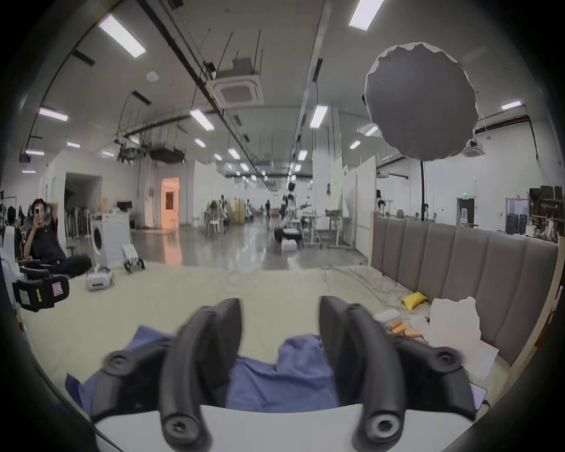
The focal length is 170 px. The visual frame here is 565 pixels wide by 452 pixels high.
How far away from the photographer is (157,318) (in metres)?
0.451

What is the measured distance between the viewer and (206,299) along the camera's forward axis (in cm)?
66.1

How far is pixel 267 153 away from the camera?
7.689m

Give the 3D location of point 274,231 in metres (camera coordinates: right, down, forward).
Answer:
(-0.204, 0.136, 4.342)

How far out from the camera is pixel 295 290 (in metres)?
0.800

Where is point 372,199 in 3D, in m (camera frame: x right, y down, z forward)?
(1.497, -0.455, 2.534)

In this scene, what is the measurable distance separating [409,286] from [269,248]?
10.601ft

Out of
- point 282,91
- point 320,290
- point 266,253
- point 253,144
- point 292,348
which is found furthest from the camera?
point 253,144

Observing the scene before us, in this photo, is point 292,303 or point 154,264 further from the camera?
point 154,264

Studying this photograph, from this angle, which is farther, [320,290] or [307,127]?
[307,127]

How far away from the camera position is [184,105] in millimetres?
3925

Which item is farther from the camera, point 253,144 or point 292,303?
point 253,144

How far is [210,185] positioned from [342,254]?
6426mm

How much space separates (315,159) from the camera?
5810 mm

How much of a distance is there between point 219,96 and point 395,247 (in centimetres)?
395.6

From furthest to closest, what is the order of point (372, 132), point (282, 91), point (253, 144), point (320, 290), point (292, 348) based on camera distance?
point (253, 144) > point (372, 132) > point (282, 91) > point (320, 290) > point (292, 348)

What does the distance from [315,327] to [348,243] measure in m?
3.629

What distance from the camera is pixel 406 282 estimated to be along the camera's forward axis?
26.74 inches

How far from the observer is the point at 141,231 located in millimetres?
5474

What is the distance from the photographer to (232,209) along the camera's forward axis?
22.907ft

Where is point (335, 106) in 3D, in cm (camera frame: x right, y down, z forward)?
(200.5, -459.2, 513.5)

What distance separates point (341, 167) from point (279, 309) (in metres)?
3.796

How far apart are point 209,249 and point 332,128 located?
5988 millimetres
